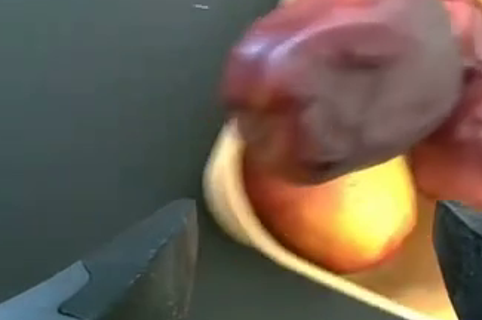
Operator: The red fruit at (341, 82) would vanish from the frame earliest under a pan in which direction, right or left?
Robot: left
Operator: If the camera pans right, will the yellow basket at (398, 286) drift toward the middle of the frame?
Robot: yes
